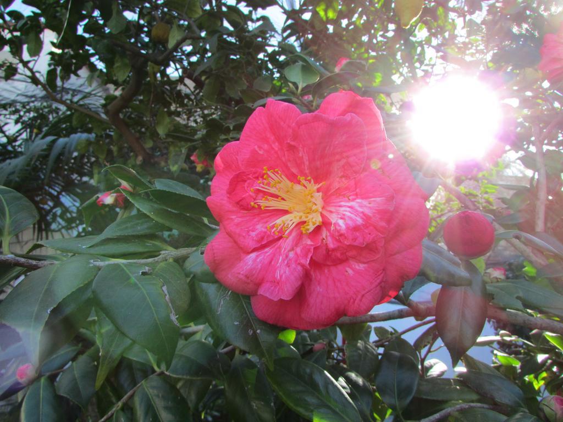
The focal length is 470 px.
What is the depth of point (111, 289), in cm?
19.9
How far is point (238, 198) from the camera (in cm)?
23.8
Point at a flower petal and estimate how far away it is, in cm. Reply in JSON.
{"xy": [261, 265], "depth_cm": 22.1}
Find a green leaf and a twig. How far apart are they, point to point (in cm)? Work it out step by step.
Green leaf: at (109, 246), depth ~ 24.0 cm
Twig: at (150, 260), depth ~ 23.4 cm
Difference across the image ~ 2.4 cm
Depth difference = 24.0 - 23.4 = 0.6 cm
Straight-line distance = sqrt(difference across the image**2 + depth difference**2) = sqrt(2.4**2 + 0.6**2) = 2.5 cm
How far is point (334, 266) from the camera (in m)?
0.216
